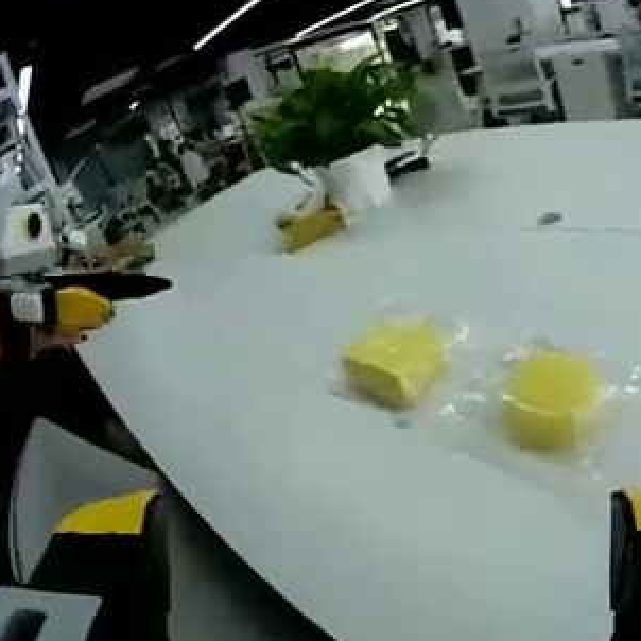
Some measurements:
| the squarer block width estimate | 9.5 centimeters |
| more distant: the potted plant or the squarer block | the potted plant |
